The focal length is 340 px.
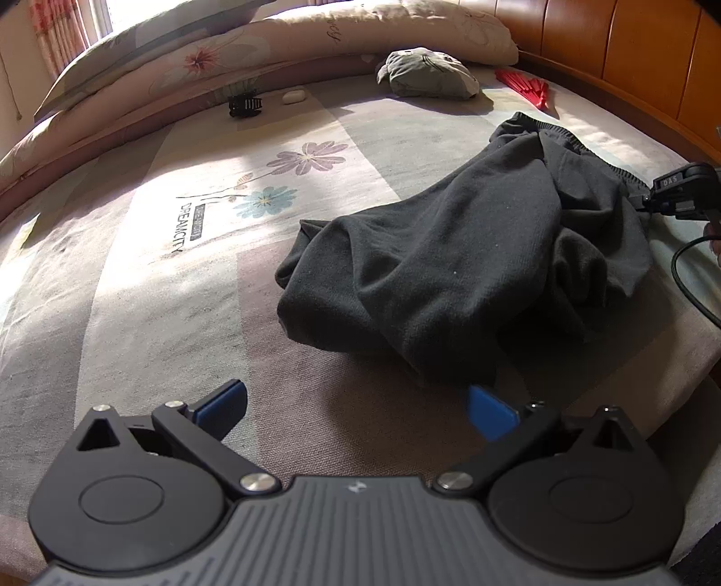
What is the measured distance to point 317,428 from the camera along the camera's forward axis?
19.3cm

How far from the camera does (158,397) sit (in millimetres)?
210

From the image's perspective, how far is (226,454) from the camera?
70 millimetres

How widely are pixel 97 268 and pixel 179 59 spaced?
59.6cm

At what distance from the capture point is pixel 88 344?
0.24 meters

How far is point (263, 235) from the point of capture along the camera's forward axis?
1.053 feet

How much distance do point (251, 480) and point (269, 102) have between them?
787 millimetres

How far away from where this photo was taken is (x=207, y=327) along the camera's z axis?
9.77 inches

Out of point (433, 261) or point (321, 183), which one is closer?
point (433, 261)

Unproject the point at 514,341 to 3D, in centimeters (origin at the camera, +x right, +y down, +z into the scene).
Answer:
(10.8, 2.5, 21.1)

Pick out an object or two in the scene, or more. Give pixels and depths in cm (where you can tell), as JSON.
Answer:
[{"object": "wooden headboard", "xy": [631, 54]}, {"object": "grey plush cushion", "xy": [428, 72], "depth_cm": 51.3}, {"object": "black hair clip", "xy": [244, 105], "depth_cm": 57.9}, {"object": "flowered bedsheet", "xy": [180, 270], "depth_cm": 29.8}, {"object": "black cable", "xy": [674, 273]}, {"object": "red folding fan", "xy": [527, 88], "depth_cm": 59.2}]

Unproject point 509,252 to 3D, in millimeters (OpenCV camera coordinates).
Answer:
(77, -26, 157)

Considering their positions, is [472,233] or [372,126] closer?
[472,233]

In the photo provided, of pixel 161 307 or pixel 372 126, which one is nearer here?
pixel 161 307

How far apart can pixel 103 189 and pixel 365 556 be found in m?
0.70

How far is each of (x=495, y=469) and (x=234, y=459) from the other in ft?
0.19

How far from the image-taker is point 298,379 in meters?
0.22

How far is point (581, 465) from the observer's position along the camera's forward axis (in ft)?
0.18
